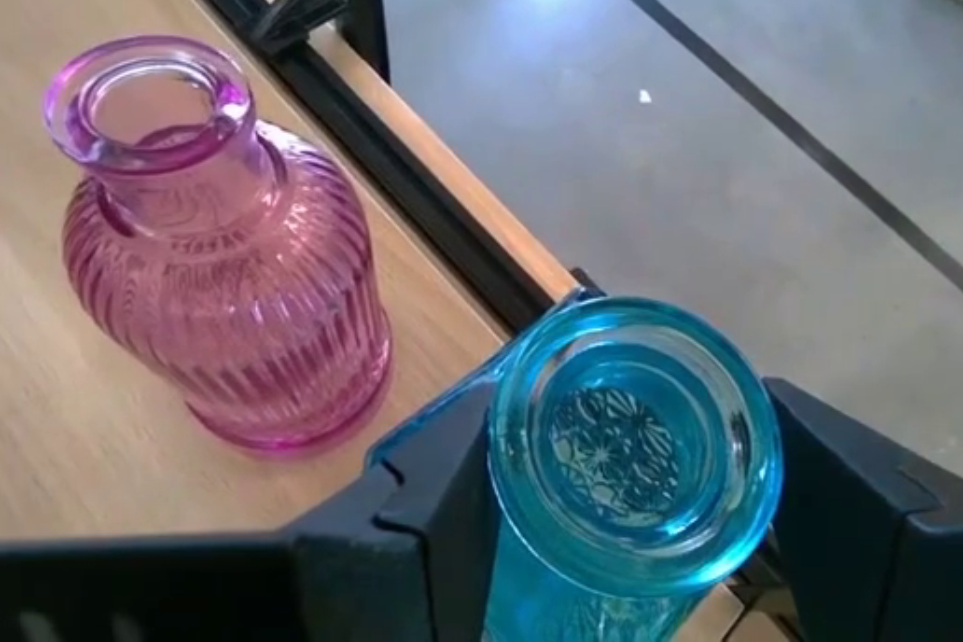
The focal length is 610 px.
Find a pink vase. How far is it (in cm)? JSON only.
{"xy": [219, 265], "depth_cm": 11.9}
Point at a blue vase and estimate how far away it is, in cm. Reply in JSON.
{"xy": [635, 452], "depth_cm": 9.1}
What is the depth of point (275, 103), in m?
0.255
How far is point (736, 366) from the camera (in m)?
0.094
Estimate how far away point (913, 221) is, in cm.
164.9
